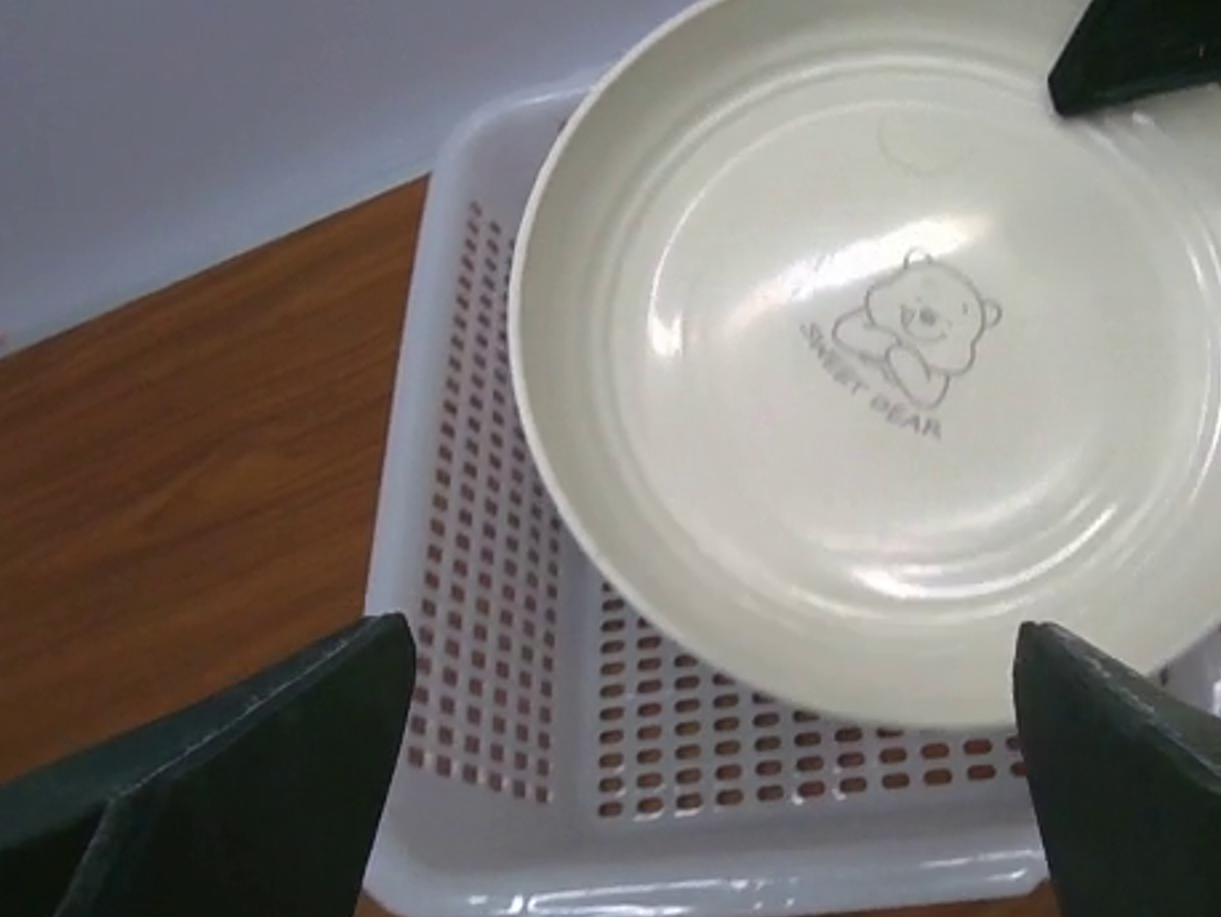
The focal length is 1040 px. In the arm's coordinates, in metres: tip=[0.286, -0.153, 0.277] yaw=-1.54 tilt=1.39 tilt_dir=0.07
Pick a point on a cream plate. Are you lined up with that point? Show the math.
Cream plate: at (905, 366)
Going straight down, the gripper lands at: (853, 860)
Error right in the image ~ 0.029 m
Error up in the image ~ 0.104 m
Image right, in the arm's axes = (cos(yaw), sin(yaw)) = (cos(-1.54), sin(-1.54)) = (0.031, -1.000)
Image up, in the arm's axes = (-sin(yaw), cos(yaw)) = (1.000, 0.031)
Move = error right * image right + error up * image up = 0.029 * (0.031, -1.000) + 0.104 * (1.000, 0.031) = (0.105, -0.026) m
Goal = tip + move = (0.286, -0.153) + (0.105, -0.026) = (0.391, -0.179) m
Length of the move = sqrt(0.105**2 + (-0.026)**2) = 0.108 m
Lined up (within 0.02 m)? 0.108 >= 0.02, so no
